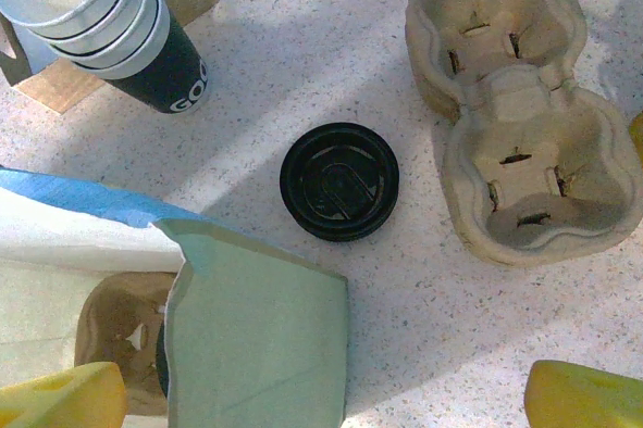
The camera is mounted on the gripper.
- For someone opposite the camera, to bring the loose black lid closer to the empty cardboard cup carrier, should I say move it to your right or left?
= left
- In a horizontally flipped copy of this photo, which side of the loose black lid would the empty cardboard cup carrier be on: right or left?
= left
